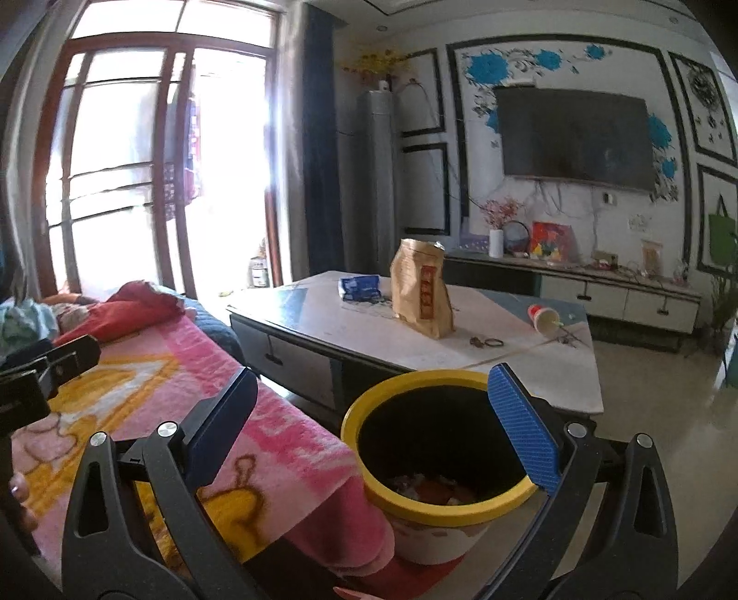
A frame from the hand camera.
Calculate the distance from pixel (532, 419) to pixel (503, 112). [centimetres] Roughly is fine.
234cm
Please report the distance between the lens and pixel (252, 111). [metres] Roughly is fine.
1.91m
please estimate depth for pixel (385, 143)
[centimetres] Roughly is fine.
206cm
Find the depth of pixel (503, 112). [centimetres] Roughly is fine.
166cm
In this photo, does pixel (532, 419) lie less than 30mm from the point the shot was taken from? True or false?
false
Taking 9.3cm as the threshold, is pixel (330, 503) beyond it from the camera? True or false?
true
